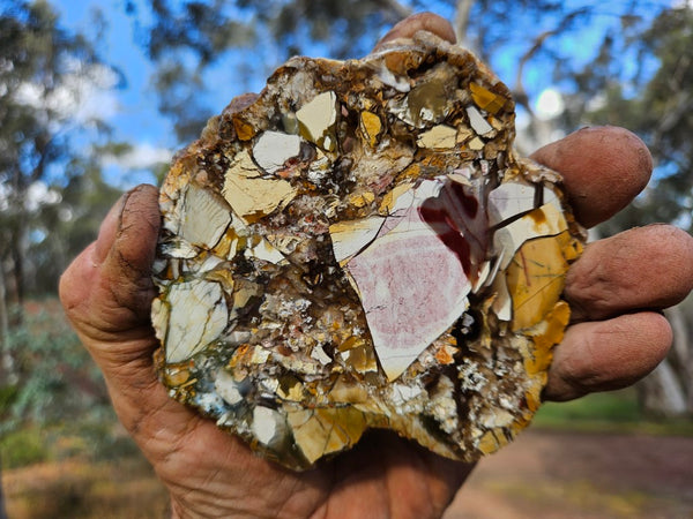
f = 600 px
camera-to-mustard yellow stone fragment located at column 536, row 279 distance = 153 mm.
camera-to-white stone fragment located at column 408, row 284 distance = 145 mm.
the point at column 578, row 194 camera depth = 156 mm.
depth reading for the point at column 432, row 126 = 145 mm.
